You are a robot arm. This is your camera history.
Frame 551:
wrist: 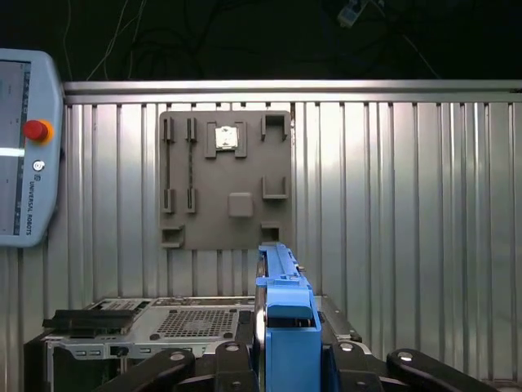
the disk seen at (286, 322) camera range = 125 millimetres.
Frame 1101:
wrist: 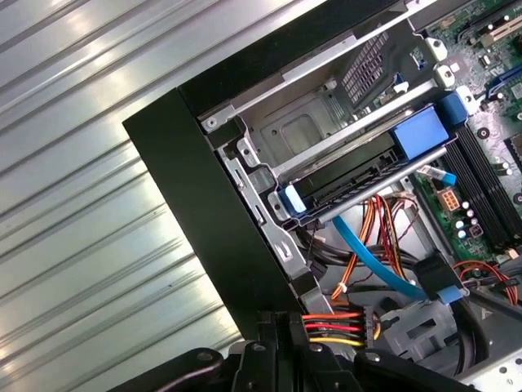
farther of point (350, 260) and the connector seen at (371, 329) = Point (350, 260).
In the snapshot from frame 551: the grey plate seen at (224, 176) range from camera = 509 millimetres.
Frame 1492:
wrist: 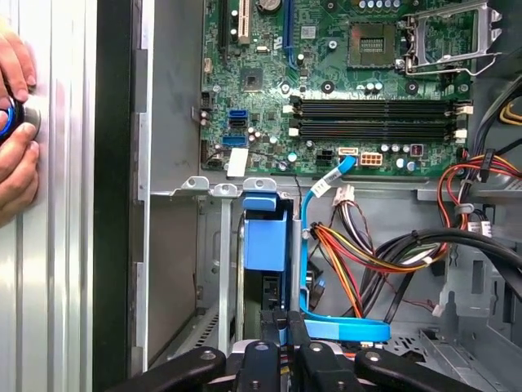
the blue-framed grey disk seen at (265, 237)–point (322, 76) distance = 194 millimetres.
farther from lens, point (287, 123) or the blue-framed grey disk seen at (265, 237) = Point (287, 123).
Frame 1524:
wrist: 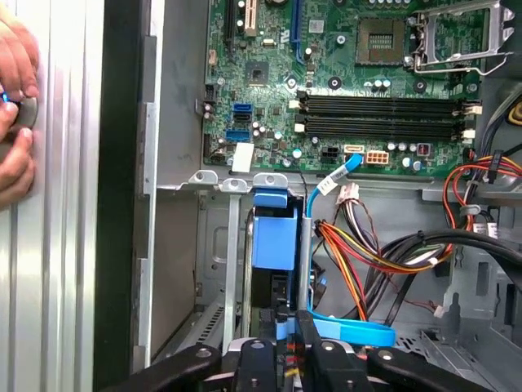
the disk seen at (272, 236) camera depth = 162 millimetres.
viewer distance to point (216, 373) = 102 millimetres.
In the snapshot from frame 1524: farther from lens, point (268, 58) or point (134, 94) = Point (268, 58).
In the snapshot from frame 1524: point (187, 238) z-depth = 290 millimetres.
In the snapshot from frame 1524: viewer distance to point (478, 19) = 275 millimetres.
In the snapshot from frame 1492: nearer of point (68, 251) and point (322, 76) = Point (322, 76).
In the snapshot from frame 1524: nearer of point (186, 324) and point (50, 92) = Point (186, 324).
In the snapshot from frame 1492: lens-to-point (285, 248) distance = 168 millimetres.
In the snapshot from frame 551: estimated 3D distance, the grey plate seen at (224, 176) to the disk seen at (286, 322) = 399 millimetres.
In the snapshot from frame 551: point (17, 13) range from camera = 1353 millimetres.
